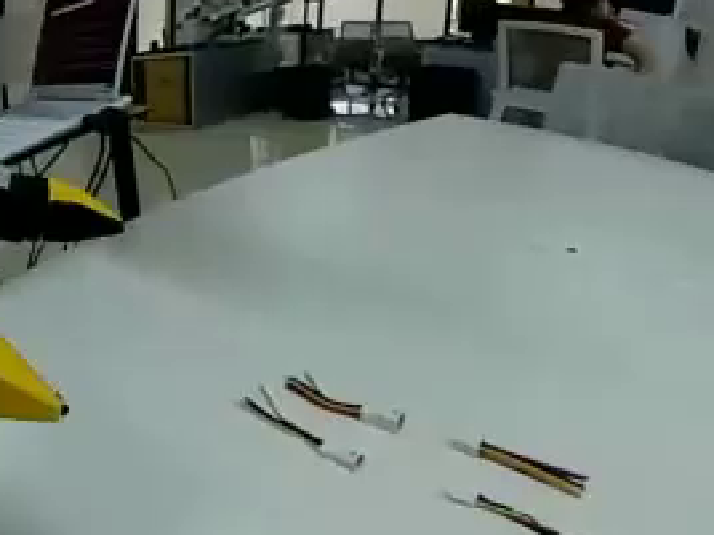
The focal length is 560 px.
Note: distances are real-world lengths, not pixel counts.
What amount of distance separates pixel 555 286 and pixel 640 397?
173 mm

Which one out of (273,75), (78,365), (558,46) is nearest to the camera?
(78,365)

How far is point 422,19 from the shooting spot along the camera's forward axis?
578.3 cm

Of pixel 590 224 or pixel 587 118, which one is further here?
pixel 587 118

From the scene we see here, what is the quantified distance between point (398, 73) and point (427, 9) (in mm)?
1171

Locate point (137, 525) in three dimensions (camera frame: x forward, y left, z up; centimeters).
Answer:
(27.0, 12.8, -13.3)

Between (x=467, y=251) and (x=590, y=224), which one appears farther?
(x=590, y=224)

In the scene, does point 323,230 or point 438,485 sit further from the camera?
point 323,230

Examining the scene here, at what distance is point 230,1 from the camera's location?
5033 millimetres

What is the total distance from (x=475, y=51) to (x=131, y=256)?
4.16 metres

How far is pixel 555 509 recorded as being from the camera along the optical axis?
267 millimetres

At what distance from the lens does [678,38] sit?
7.114 feet

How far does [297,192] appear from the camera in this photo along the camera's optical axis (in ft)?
2.47

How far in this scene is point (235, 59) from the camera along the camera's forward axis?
4885mm

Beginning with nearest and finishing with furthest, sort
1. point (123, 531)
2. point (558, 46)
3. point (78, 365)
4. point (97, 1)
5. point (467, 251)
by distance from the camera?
point (123, 531) < point (78, 365) < point (467, 251) < point (97, 1) < point (558, 46)

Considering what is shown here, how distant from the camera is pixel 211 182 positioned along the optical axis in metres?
3.29

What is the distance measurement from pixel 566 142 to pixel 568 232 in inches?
20.74

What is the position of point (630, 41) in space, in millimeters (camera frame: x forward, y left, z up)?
(2149, -1137, 1055)

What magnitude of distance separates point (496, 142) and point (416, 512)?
883 millimetres

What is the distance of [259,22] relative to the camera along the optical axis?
5394 millimetres

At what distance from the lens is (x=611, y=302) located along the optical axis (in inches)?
18.58

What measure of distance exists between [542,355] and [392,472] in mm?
164

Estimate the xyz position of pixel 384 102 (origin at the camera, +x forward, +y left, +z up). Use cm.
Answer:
(506.8, -20.7, 152.9)
